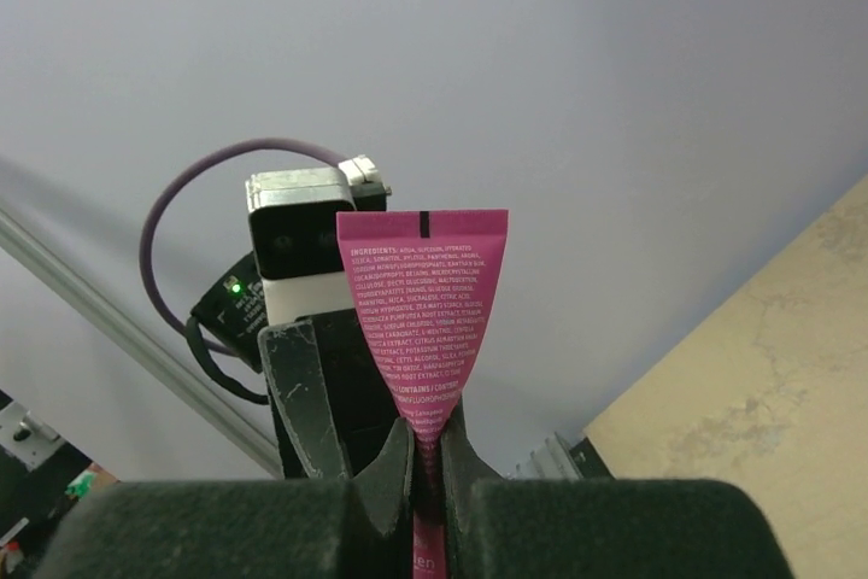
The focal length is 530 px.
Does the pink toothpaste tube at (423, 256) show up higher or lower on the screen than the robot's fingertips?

Higher

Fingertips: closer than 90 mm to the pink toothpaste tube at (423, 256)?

Yes

